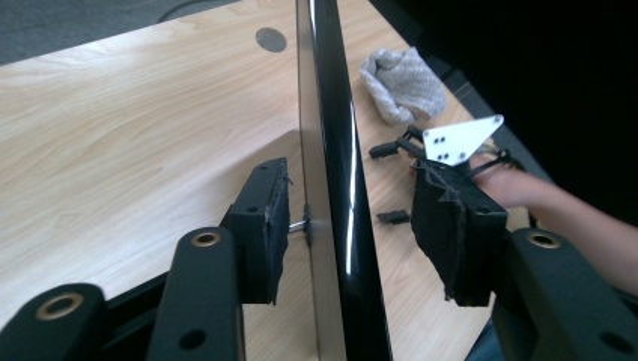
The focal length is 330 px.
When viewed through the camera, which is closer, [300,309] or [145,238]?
[145,238]

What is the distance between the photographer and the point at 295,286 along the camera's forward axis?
372 mm

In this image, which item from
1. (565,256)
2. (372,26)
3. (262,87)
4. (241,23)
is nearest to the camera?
(565,256)

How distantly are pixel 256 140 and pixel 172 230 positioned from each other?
0.152m

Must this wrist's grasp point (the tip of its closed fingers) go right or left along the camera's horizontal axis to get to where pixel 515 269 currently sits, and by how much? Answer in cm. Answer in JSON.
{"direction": "right", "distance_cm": 3.1}

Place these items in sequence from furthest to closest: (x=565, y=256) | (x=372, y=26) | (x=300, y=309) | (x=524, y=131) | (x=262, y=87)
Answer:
(x=524, y=131)
(x=372, y=26)
(x=262, y=87)
(x=300, y=309)
(x=565, y=256)

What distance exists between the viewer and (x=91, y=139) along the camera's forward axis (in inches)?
14.01

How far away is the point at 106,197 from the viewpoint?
1.110 feet

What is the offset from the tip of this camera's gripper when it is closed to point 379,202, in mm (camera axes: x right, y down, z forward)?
(75, 28, 346)

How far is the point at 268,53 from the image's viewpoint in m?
0.491

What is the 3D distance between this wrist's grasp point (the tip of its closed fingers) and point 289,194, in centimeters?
30.6

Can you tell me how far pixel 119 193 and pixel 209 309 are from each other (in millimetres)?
349

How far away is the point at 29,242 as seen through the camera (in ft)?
0.990

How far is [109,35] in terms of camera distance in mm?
1125

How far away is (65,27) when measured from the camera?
3.543 feet

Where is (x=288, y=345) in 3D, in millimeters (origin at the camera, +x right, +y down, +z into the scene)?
(-33, 174, 345)

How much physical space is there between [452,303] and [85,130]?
494 mm

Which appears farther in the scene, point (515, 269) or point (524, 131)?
point (524, 131)

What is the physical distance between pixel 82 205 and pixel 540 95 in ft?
2.738

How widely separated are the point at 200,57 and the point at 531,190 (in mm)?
465

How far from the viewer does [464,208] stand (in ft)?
0.254

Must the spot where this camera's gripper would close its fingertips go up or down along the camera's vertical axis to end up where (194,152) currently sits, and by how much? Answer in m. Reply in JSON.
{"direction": "up", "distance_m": 0.036}

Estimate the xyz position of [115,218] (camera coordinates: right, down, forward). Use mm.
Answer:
(-210, 39, 334)

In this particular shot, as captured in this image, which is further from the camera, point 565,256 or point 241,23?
point 241,23

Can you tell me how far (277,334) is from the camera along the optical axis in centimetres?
34.5

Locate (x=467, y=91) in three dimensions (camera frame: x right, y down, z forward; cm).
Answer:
(75.5, -45.8, 166.1)

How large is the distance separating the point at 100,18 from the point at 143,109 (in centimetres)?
105.2
